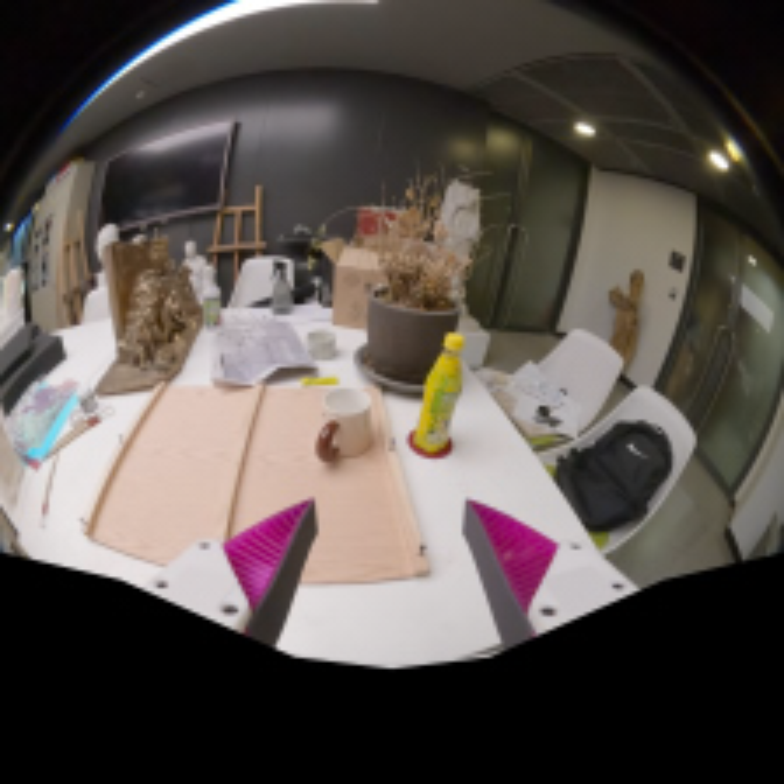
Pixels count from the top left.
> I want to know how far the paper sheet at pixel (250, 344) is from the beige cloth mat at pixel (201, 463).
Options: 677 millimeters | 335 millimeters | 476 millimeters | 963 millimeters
476 millimeters
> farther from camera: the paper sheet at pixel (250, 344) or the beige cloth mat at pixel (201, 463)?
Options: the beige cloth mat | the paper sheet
the paper sheet
